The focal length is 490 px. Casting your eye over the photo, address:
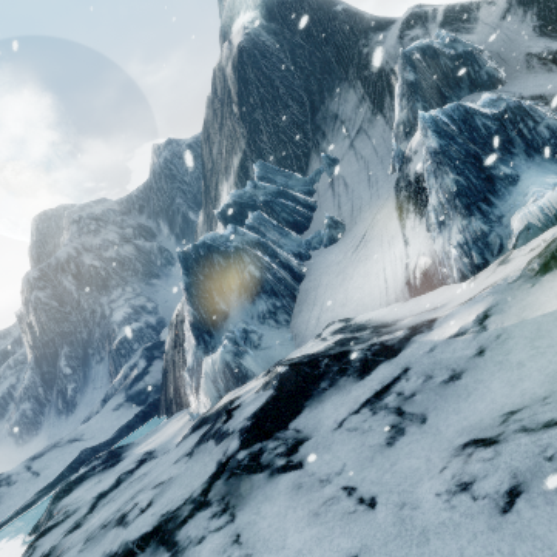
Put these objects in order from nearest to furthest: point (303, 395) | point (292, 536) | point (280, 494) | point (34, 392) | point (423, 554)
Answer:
1. point (423, 554)
2. point (292, 536)
3. point (280, 494)
4. point (303, 395)
5. point (34, 392)

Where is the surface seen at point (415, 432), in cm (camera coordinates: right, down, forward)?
(222, 249, 779)

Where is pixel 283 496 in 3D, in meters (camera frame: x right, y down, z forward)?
(0.09, 3.68, 8.28)

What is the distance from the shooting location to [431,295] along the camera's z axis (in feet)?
54.7

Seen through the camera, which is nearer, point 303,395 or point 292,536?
point 292,536

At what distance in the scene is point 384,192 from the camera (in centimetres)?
2558

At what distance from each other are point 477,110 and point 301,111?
22475 millimetres

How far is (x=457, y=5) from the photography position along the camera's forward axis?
32.9 m

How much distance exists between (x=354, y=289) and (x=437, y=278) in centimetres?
489

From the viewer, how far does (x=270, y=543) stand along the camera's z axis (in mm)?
7038

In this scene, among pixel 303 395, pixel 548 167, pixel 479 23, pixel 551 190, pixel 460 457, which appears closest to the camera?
pixel 460 457

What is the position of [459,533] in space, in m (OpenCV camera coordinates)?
(1.91, 2.69, 5.04)

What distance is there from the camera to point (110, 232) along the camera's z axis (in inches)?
2988

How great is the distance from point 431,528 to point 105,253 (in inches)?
2814

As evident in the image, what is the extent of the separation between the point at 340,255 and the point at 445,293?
31.1 feet

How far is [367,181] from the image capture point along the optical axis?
29.6 metres

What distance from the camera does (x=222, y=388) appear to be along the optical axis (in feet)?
69.8

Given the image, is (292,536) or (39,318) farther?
(39,318)

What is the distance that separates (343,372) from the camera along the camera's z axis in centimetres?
1168

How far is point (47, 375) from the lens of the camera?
65.2 metres

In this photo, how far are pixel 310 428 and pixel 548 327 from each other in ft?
16.2

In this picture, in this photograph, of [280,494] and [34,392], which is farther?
[34,392]

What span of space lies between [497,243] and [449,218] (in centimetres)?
252
